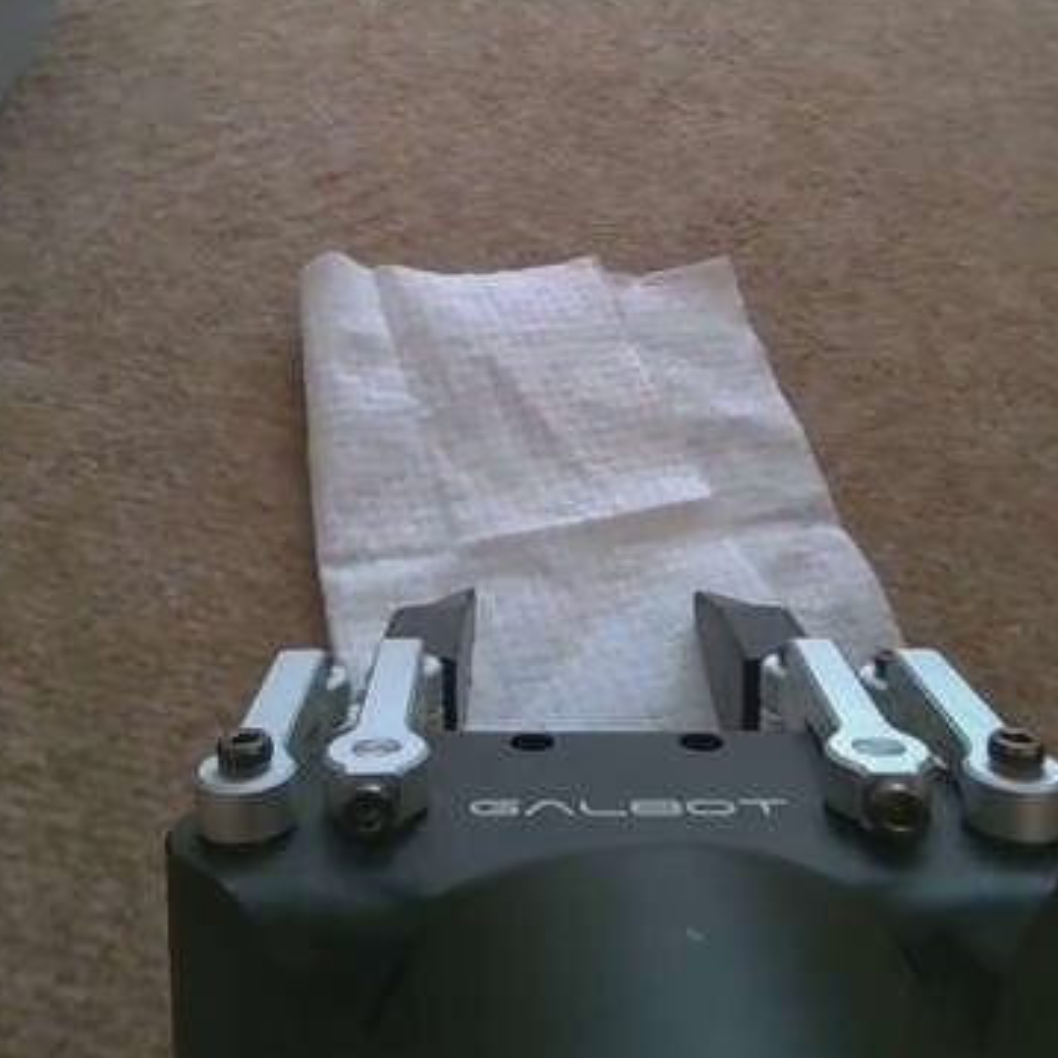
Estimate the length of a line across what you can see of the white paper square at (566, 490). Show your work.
True size ~ 11.7 cm
Opposite edges: (310, 490), (826, 490)
Size in pixels = 826 - 310 = 516 px
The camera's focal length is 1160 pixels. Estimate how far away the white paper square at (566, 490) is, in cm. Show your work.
Distance = focal length * true size / size in pixels = 1160 * 11.7 / 516 = 26.3 cm
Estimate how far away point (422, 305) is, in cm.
29.7
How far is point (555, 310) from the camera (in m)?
0.303
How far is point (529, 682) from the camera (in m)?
0.223
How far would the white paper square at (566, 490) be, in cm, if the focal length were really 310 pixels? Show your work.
Distance = focal length * true size / size in pixels = 310 * 11.7 / 516 = 7.0 cm
